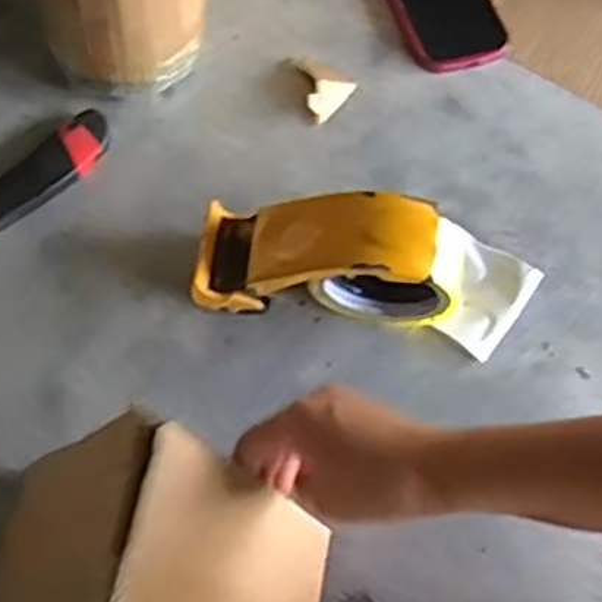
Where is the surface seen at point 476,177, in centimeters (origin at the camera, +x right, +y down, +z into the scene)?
(12.9, -9.2, 66.0)

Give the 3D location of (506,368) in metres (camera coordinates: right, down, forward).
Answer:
(0.138, 0.045, 0.614)

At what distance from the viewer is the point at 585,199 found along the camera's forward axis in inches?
25.89

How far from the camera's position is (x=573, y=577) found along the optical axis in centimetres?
56.2

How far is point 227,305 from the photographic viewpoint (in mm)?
590

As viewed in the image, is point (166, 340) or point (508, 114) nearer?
point (166, 340)

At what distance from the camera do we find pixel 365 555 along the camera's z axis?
55.9cm

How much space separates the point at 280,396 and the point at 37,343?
0.168 meters

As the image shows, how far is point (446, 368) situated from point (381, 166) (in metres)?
0.156

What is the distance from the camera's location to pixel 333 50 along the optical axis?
701 millimetres

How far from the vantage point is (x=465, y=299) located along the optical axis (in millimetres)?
611

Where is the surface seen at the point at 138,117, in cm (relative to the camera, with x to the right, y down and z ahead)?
(-12.3, -13.9, 66.1)

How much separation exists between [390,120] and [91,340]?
0.279 m

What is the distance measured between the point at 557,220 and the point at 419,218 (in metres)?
0.159

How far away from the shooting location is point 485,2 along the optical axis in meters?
0.712

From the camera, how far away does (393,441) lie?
42.1 cm

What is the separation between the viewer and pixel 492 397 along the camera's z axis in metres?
0.611

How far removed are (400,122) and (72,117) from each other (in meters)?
0.248

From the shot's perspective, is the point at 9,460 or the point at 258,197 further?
the point at 258,197

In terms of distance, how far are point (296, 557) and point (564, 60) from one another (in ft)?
1.481
